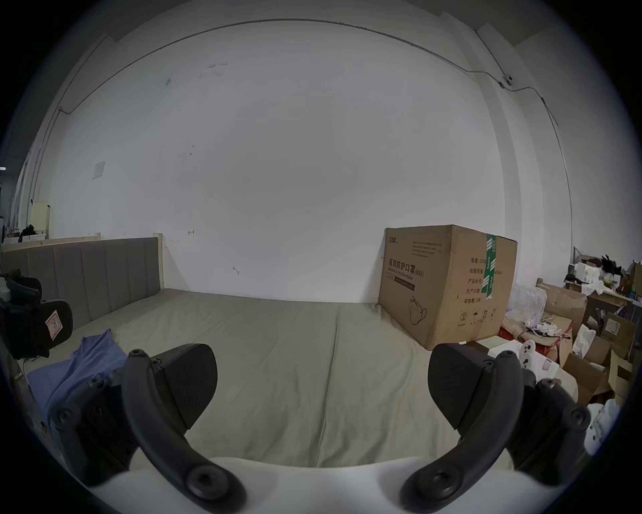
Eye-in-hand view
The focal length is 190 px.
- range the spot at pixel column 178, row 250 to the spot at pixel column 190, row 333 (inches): 28.3
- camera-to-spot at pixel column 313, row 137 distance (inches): 41.4
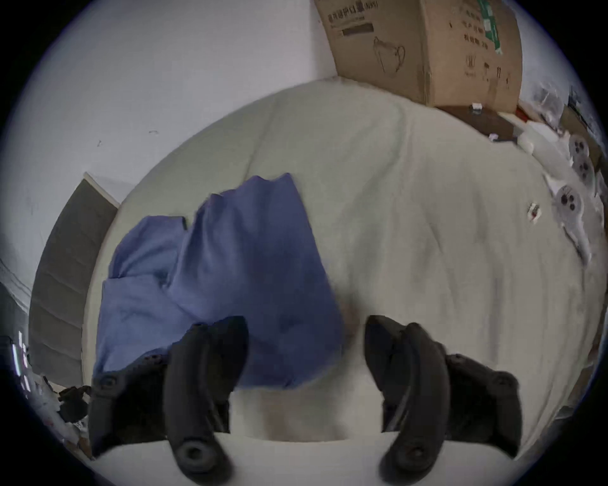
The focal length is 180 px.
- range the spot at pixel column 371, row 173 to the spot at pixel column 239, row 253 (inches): 6.7
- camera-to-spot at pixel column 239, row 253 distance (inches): 6.7
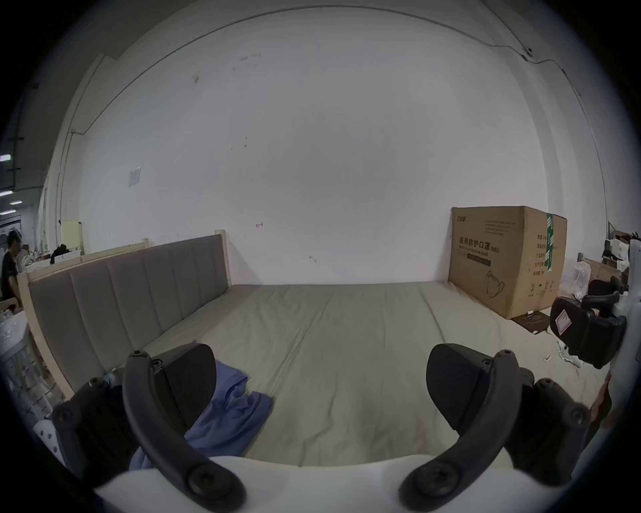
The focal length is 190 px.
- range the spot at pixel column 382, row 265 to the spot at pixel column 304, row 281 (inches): 19.5
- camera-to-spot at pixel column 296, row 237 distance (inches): 44.9
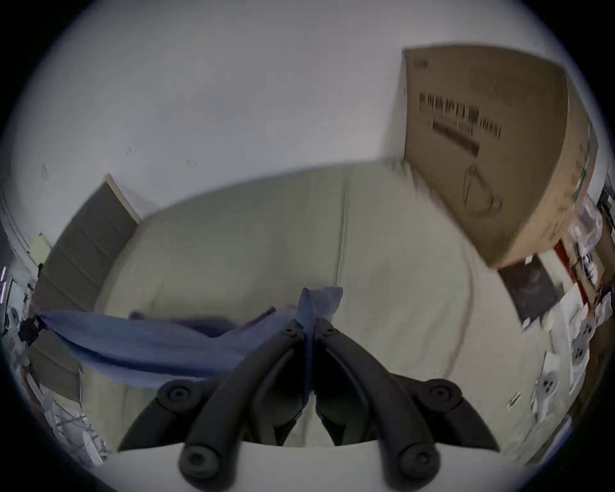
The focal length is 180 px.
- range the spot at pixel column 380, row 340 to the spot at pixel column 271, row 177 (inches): 24.3
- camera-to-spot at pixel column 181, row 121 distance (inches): 19.8
